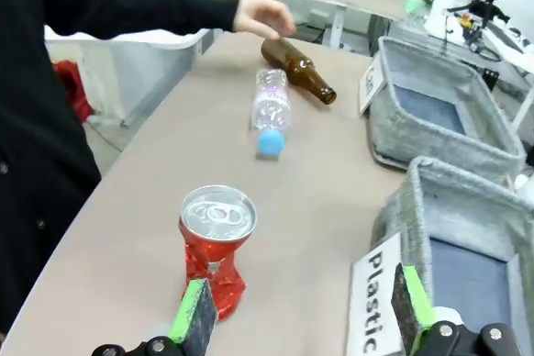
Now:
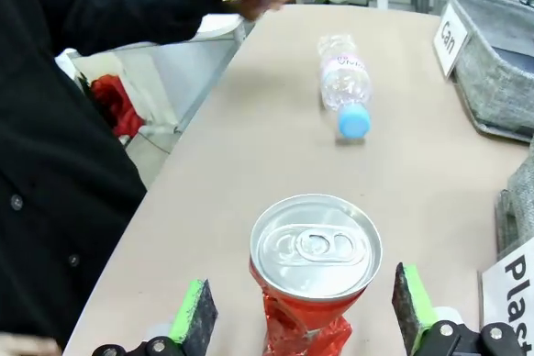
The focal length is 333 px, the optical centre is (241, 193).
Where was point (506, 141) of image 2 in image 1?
[397, 171]
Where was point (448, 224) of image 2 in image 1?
[332, 226]
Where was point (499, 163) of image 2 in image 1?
[387, 187]
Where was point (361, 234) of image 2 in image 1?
[246, 211]
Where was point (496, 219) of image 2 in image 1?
[374, 228]
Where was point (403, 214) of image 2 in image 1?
[297, 215]
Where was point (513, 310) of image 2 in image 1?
[370, 289]
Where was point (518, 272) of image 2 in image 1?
[376, 263]
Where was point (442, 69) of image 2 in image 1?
[359, 106]
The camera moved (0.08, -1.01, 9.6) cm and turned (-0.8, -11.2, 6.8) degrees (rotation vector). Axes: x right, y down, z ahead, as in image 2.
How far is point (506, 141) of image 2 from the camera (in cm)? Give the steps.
Same point in image 1: (397, 171)
Lens distortion: too large to triangulate
Depth by eye: about 28.1 cm
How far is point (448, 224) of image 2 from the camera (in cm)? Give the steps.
Same point in image 1: (332, 226)
Lens distortion: too large to triangulate
Depth by eye: about 24.2 cm
